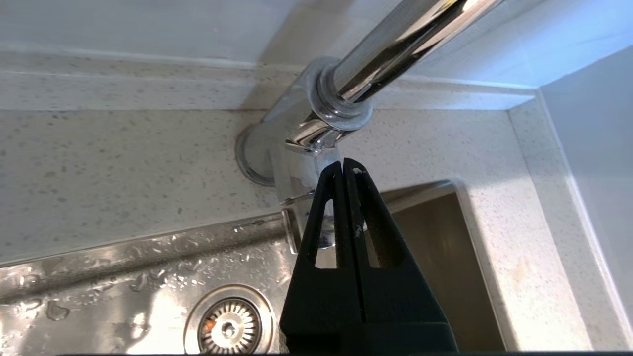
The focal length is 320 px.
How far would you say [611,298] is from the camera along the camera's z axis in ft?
1.355

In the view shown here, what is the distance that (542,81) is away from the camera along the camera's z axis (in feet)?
1.406

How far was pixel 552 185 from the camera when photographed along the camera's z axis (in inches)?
17.54

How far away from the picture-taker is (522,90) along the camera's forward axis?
430mm

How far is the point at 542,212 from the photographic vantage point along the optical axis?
0.453m

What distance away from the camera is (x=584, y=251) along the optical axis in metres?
0.428

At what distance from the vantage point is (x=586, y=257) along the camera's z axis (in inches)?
16.78

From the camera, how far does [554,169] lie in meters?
0.443

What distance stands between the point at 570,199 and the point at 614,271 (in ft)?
0.332

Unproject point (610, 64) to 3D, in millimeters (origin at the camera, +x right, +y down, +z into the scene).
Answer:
(345, -141, 379)

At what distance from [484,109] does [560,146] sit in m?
0.114

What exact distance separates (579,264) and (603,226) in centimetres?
6.0

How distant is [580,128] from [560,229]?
0.138 metres

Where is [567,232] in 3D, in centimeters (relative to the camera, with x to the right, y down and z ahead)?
(34.1, 6.8, 43.7)

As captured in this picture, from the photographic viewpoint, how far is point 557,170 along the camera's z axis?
17.29 inches

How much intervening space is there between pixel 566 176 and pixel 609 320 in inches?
7.59

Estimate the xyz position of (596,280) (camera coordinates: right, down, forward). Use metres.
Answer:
(0.365, 0.129, 0.422)
